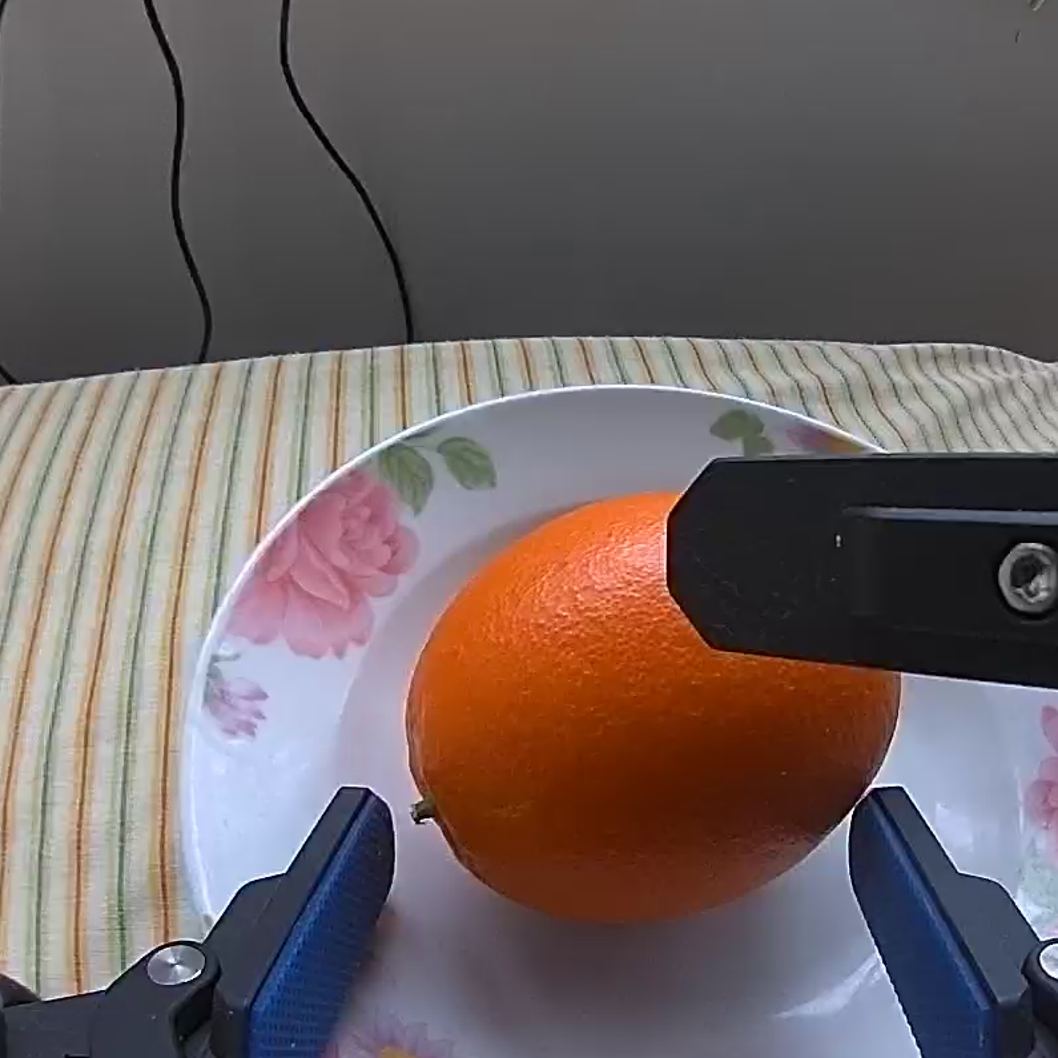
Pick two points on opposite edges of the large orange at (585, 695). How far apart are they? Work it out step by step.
Actual size ≈ 5.7 cm
Edges: (459, 592), (794, 865)
Apparent size = sqrt((794 - 459)^2 + (865 - 592)^2) = 432 px
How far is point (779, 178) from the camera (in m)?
0.404
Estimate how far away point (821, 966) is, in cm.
13.3
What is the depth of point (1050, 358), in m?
0.551
